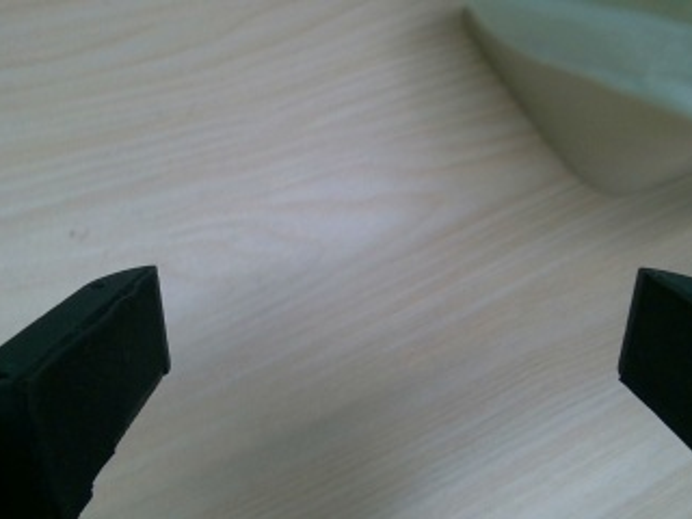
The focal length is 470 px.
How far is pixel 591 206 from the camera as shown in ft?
0.700

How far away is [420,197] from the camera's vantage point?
204 mm

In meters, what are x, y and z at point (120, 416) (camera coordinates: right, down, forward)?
(-0.035, 0.025, 0.074)

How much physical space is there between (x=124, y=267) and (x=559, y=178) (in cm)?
19.2

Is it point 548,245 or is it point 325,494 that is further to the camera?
point 548,245

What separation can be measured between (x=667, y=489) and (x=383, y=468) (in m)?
0.103

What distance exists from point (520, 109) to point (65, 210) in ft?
0.688

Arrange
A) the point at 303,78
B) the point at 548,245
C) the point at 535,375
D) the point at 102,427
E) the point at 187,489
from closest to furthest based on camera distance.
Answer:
1. the point at 102,427
2. the point at 187,489
3. the point at 535,375
4. the point at 548,245
5. the point at 303,78

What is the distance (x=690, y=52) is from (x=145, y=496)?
0.705 ft

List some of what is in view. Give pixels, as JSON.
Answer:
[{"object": "bag", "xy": [647, 65]}]

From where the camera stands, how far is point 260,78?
221 mm

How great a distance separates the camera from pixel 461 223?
0.660 feet

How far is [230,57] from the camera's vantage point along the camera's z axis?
0.737 ft

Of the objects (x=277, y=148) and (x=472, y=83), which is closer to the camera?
(x=277, y=148)

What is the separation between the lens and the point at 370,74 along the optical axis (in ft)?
0.756

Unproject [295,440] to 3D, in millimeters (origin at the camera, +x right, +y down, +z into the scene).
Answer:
(-17, 61, 160)

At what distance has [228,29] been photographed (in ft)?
0.763

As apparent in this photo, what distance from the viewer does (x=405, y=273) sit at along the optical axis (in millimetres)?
189
